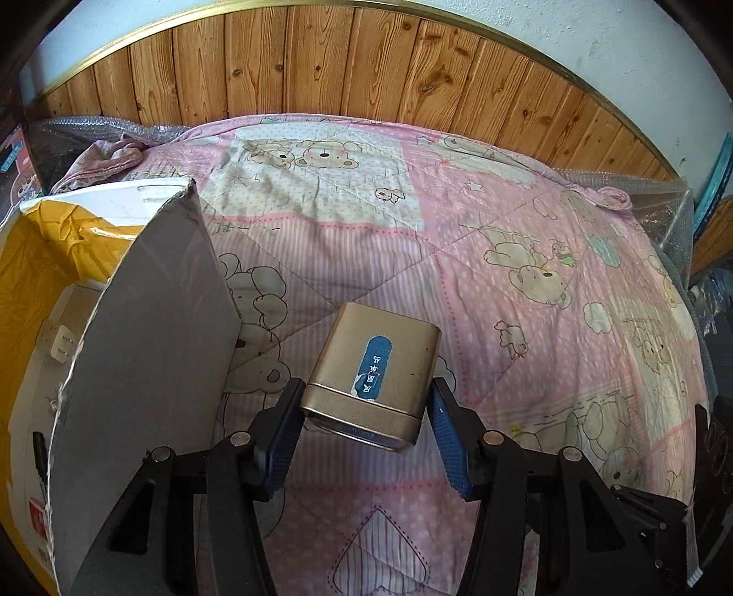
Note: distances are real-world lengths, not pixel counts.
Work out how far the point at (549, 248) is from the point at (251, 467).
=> Approximately 376 millimetres
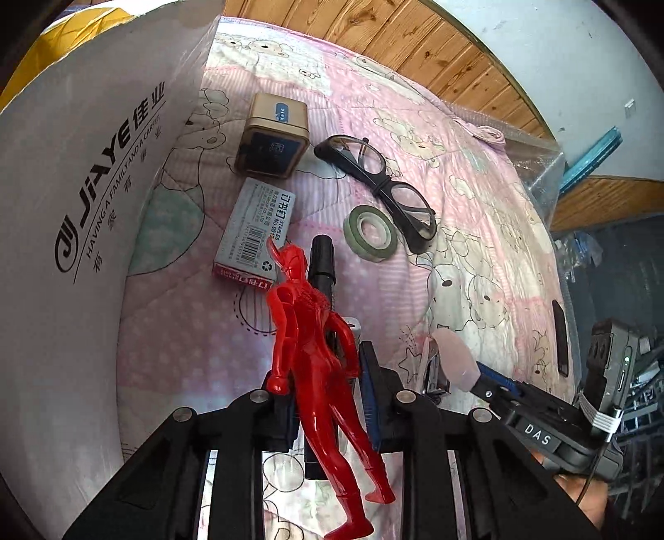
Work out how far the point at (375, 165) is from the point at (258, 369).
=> Approximately 228 millimetres
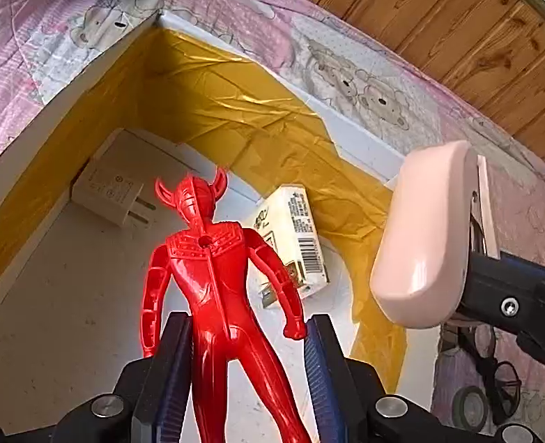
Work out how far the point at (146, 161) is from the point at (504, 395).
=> Approximately 418 millimetres
